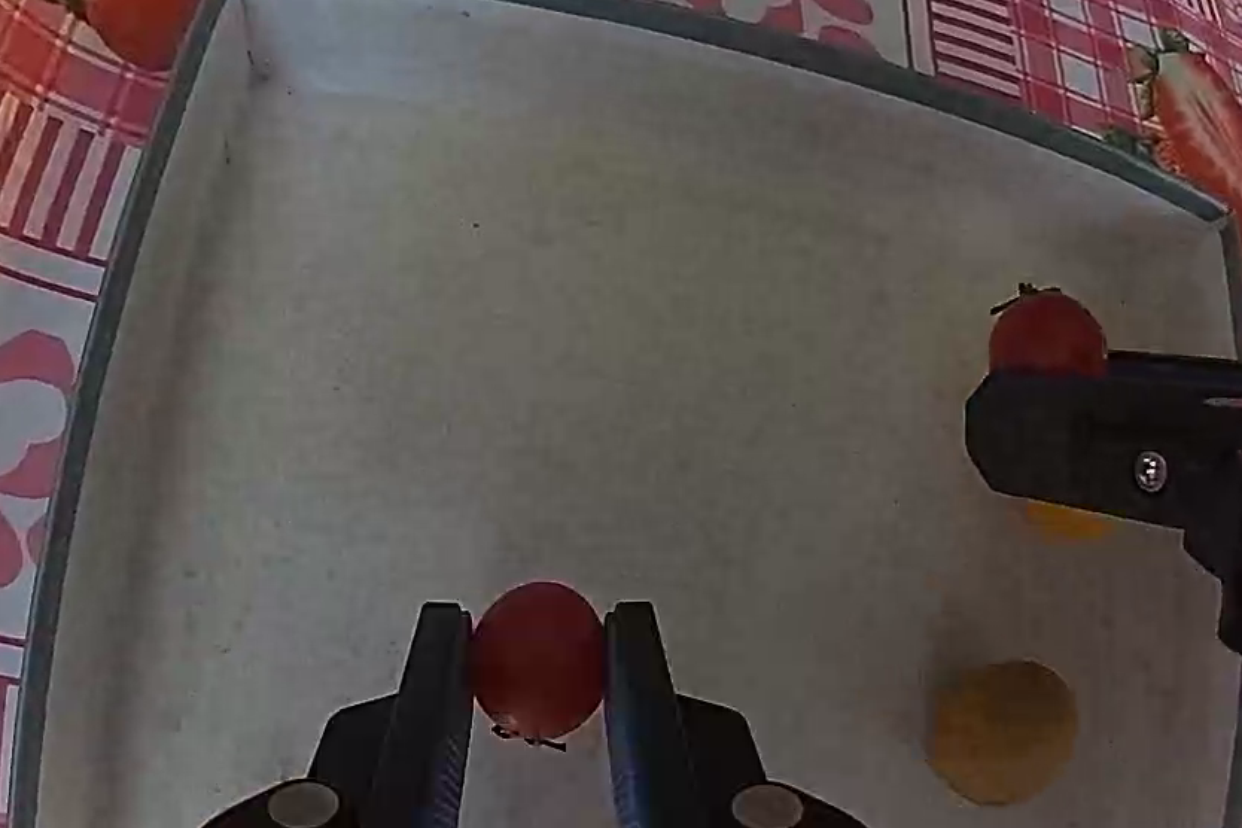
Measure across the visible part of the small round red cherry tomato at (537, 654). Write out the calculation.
True size ≈ 2.1 cm
Endpoints: (537, 581), (537, 743)
Size in pixels = 743 − 581 = 162 px
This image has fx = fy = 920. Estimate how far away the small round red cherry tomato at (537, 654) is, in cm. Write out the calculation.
Depth = focal length × true size ÷ size in pixels = 920 × 2.1 ÷ 162 = 11.9 cm
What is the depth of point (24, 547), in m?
0.13
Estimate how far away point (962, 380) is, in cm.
16.7
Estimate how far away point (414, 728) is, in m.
0.09
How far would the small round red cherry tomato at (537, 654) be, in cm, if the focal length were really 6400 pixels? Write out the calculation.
Depth = focal length × true size ÷ size in pixels = 6400 × 2.1 ÷ 162 = 83.0 cm
